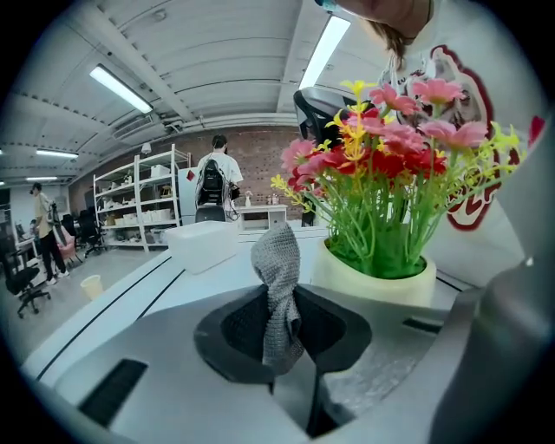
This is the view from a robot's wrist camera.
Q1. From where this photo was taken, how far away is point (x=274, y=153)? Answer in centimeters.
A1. Maybe 276.6 cm.

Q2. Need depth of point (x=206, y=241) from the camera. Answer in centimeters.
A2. Roughly 22.0 cm.

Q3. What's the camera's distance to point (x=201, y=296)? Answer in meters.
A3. Around 0.159 m.

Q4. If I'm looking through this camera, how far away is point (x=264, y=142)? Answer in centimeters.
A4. Estimated at 268.6 cm.

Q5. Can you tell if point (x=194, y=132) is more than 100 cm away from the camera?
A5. yes

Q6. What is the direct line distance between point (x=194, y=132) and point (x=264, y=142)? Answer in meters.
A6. They're about 1.667 m apart.

